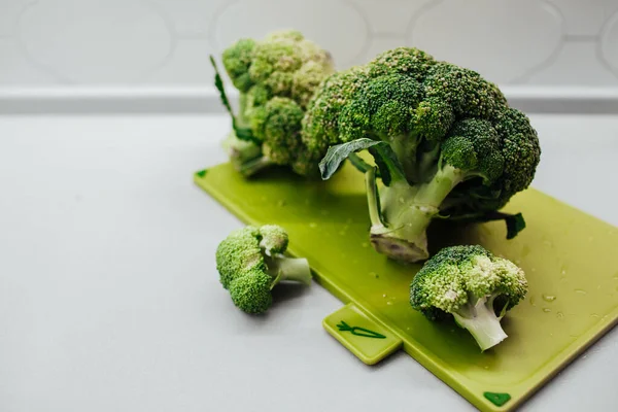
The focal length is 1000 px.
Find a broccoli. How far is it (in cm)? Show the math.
Position in the image: (423, 144)
Edges: (314, 95), (524, 187)
Span in the image = √((524 - 314)² + (187 - 95)²) = 229 px
Real span ≈ 14.6 cm
Distance from the camera = focal length × real span / span in the image = 1000 × 14.6 / 229 = 63.8 cm
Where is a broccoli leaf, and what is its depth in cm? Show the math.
Position in the image: (357, 145)
Edges: (324, 157), (398, 160)
Span in the image = √((398 - 324)² + (160 - 157)²) = 74 px
Real span ≈ 4.5 cm
Distance from the camera = focal length × real span / span in the image = 1000 × 4.5 / 74 = 60.8 cm
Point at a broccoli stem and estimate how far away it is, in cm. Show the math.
Position in the image: (408, 213)
Edges: (377, 250), (448, 165)
Span in the image = √((448 - 377)² + (250 - 165)²) = 111 px
Real span ≈ 7.2 cm
Distance from the camera = focal length × real span / span in the image = 1000 × 7.2 / 111 = 64.9 cm
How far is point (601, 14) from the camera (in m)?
0.85
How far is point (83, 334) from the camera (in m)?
0.61
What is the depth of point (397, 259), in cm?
65.8
